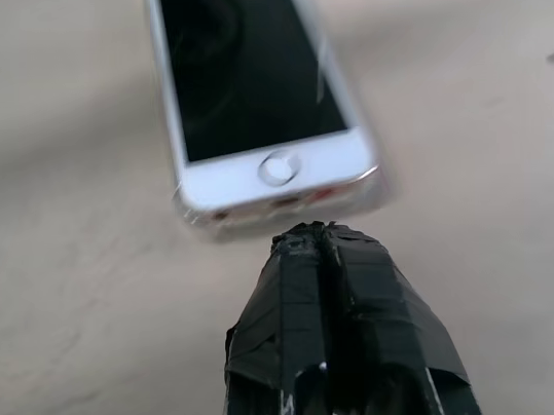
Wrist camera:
Which is nearest the camera out of the surface at (204,239) and the surface at (397,277)?
The surface at (397,277).
Which is nearest the camera out of the surface at (103,366) and the surface at (165,196)?
The surface at (103,366).
Which is nearest the camera out of the surface at (7,400) and the surface at (283,27)?
The surface at (7,400).
What's the camera depth reading for the surface at (269,173) (mm)?
118mm.
